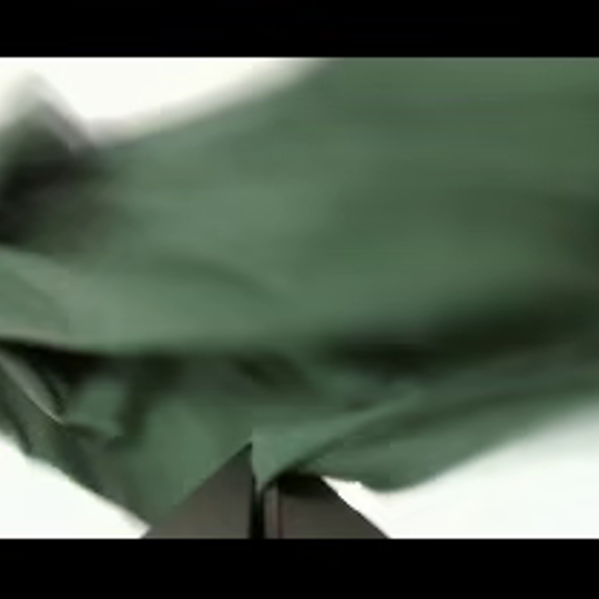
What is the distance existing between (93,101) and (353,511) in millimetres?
251

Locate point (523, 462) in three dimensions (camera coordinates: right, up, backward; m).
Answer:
(0.081, -0.059, -0.242)

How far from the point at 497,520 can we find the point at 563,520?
0.024 m

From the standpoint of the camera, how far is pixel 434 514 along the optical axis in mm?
268

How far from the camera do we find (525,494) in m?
0.243

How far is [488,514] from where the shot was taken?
0.254 meters

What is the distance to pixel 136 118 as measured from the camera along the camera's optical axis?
0.303 metres

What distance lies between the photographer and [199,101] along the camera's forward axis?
280 millimetres

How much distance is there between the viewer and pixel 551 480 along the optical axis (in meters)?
0.237

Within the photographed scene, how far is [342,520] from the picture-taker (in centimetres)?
13.8

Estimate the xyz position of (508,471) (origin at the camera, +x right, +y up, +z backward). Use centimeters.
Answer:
(7.7, -6.4, -24.6)

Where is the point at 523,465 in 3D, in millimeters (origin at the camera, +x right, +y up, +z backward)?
(81, -61, -242)

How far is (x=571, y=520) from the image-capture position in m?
0.234

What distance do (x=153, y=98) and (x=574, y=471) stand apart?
0.745 ft

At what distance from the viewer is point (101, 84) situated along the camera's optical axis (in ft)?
1.024
